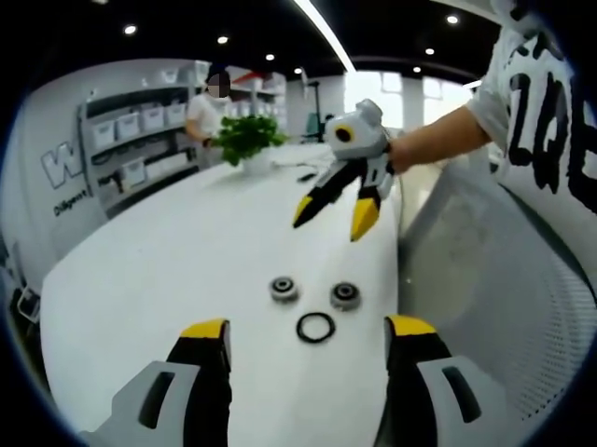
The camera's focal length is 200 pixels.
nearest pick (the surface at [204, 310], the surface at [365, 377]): The surface at [365, 377].
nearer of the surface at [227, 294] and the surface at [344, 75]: The surface at [227, 294].
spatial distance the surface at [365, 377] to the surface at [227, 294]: 22.8 cm.
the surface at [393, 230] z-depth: 41.2 cm.
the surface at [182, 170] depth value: 233.9 cm.
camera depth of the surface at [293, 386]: 16.1 cm.
